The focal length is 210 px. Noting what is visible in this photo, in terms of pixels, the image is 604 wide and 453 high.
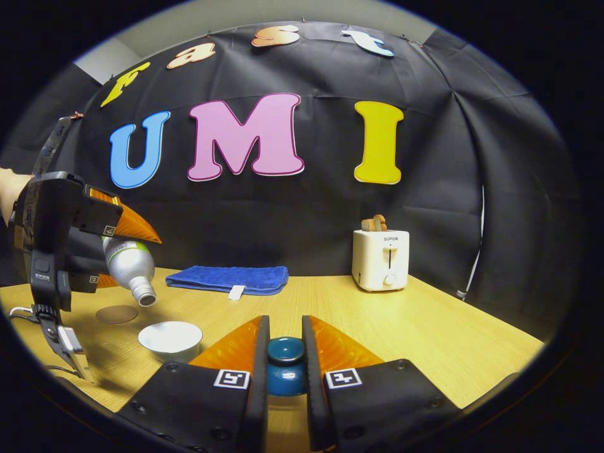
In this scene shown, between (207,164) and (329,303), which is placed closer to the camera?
(329,303)

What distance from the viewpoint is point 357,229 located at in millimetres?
636

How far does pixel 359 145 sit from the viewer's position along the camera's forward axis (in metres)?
0.56

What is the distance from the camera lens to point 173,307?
0.34 meters

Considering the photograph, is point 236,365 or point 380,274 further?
point 380,274

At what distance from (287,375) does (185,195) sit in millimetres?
672

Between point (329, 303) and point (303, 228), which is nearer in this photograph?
point (329, 303)

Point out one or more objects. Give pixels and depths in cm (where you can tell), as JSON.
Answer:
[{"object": "bottle", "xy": [130, 263], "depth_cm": 18.0}, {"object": "folded blue towel", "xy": [226, 279], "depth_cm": 54.3}, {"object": "dark teal teacup lid", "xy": [285, 371], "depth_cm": 8.1}, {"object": "white teacup", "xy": [170, 338]}, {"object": "table", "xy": [447, 340]}, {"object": "round brown coaster", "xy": [116, 313]}]

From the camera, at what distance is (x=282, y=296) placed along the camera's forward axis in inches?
18.85

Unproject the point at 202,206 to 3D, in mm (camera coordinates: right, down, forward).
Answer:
(-324, -76, 602)

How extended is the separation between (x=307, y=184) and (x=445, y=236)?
0.51 metres

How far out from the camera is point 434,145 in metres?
0.53

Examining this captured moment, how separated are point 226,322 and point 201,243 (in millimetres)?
408

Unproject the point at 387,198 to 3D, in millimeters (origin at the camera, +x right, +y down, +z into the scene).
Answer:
(280, -103, 606)

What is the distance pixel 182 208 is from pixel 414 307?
29.25 inches

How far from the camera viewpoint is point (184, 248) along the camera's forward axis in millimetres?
634

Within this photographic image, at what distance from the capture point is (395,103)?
0.51 m

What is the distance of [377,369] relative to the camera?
2.34 inches
